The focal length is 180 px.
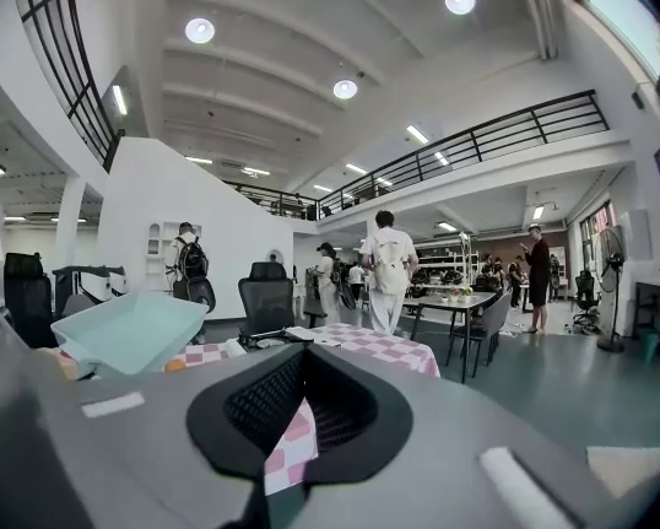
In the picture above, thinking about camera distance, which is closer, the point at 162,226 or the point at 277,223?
the point at 162,226

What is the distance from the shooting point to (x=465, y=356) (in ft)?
4.654

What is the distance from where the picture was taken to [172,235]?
102.68 inches

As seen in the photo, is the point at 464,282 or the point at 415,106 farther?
the point at 415,106

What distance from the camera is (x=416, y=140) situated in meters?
5.227

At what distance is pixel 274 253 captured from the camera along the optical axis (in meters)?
3.946

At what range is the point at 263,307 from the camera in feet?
5.017

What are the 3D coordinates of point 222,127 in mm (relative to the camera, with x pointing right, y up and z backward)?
(-3739, 4947, -5009)

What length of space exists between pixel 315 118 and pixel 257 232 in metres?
4.846

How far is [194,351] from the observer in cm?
62.1

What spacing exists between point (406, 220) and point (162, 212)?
574.7 centimetres

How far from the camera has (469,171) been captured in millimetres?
2656

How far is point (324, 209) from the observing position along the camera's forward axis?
6.635 meters

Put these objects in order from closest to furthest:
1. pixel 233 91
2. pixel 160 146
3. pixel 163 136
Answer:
1. pixel 160 146
2. pixel 233 91
3. pixel 163 136

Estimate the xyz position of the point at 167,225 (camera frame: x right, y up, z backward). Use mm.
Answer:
(-2881, 689, -2546)

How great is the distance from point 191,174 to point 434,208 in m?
5.175

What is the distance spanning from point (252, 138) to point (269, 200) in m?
2.856
